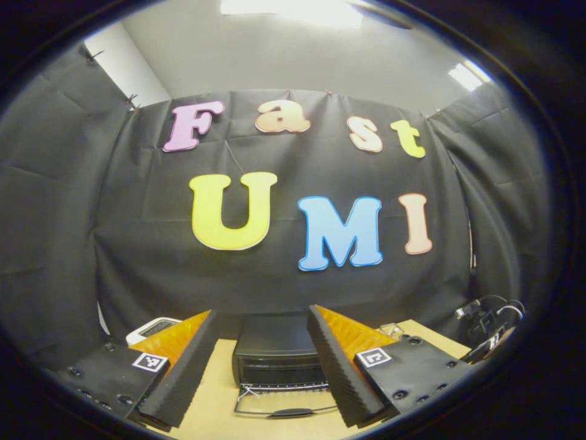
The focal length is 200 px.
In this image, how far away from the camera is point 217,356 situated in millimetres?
498

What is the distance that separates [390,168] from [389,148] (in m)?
0.147

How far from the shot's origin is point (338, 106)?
90.0 cm

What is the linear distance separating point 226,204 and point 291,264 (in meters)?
0.359

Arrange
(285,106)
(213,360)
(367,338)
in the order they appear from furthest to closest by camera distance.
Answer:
1. (285,106)
2. (213,360)
3. (367,338)

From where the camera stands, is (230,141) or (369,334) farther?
(230,141)

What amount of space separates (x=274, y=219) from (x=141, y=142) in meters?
0.839

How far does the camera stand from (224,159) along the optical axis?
29.86 inches

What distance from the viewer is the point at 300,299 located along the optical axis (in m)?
0.680

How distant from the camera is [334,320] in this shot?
122mm

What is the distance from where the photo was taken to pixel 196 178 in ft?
2.316

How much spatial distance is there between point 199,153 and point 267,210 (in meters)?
0.430

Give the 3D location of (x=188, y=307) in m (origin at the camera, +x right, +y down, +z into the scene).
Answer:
(-0.387, 0.392, 0.607)

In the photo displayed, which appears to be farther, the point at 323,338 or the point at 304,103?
the point at 304,103

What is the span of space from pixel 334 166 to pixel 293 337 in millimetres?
729

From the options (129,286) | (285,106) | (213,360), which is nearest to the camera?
(213,360)

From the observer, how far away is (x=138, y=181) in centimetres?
66.2

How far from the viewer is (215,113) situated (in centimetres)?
80.8

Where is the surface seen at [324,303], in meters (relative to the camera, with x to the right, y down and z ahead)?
(0.134, 0.360, 0.687)

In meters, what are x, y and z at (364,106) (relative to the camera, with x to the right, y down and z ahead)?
(0.472, -0.762, 0.932)

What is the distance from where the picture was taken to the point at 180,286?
0.614 metres

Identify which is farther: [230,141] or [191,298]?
[230,141]

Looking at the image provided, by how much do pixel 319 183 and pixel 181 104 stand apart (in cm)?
93.3
